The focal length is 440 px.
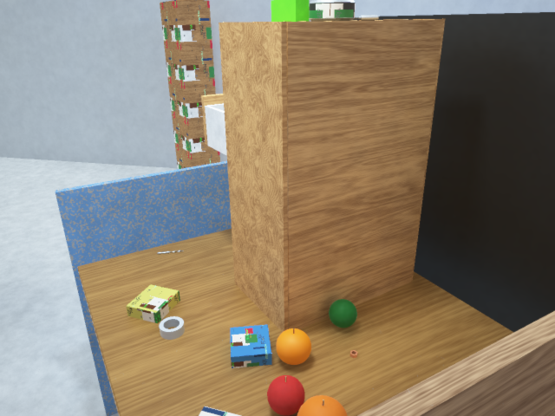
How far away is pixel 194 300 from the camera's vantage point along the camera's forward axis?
0.980 meters

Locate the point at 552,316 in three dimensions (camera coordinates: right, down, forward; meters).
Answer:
(0.231, 0.091, 0.367)

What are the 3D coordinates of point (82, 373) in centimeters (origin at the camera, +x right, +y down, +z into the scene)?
(-72.1, 61.5, 162.1)

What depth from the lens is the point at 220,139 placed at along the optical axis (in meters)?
0.996

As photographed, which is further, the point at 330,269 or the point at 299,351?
the point at 330,269

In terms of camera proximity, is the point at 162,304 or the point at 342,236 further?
the point at 162,304

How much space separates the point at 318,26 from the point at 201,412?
61.8 cm

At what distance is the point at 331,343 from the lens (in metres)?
0.842

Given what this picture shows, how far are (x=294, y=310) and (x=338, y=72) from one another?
0.451 m

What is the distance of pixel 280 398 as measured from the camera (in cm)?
66.5

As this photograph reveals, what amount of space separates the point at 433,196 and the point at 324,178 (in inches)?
17.52

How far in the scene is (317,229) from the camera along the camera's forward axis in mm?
817

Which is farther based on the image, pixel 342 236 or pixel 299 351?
pixel 342 236

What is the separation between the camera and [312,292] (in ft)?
2.843

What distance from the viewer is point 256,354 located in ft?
2.556

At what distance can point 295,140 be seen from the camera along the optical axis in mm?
723

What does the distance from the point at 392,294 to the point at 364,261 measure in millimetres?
133

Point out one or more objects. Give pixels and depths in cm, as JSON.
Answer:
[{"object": "can", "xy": [332, 10], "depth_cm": 78.5}, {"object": "box", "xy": [250, 346], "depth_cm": 79.9}]
